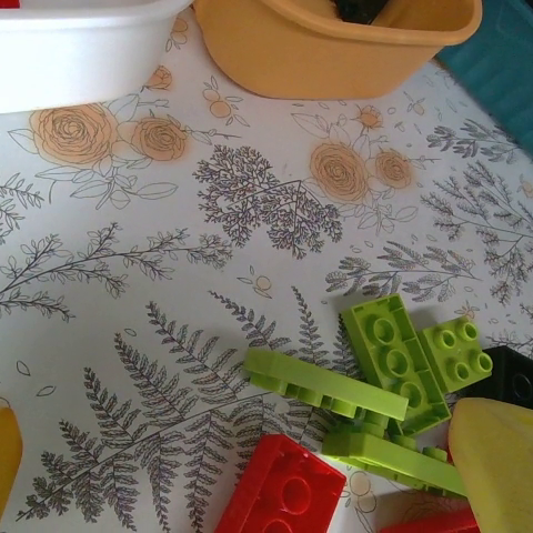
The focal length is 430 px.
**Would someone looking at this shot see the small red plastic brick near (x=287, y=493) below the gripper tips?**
Yes.

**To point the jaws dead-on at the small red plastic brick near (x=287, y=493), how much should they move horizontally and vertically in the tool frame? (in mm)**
Shift 21 mm to the right and 74 mm down.

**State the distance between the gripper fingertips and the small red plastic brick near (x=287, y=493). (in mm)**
The gap is 86 mm.

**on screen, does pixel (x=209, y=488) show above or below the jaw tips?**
Pixel (x=209, y=488) appears below the jaw tips in the photo.

